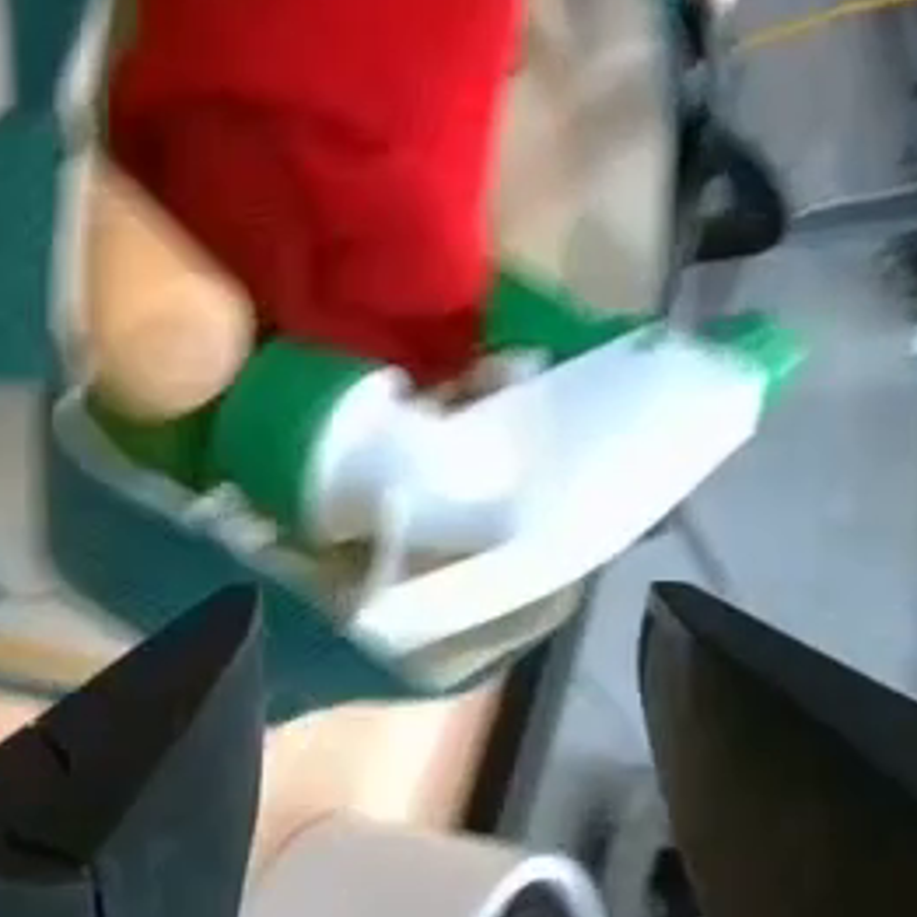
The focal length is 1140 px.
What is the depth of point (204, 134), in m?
0.158
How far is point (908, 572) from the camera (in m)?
4.192
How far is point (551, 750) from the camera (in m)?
0.446
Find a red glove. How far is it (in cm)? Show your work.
Pixel: (320, 57)
Endpoints: (128, 56), (497, 95)
Size in the image = √((497 - 128)² + (95 - 56)²) = 371 px
Physical size ≈ 5.4 cm
Depth = focal length × physical size / size in the image = 1140 × 5.4 / 371 = 16.6 cm
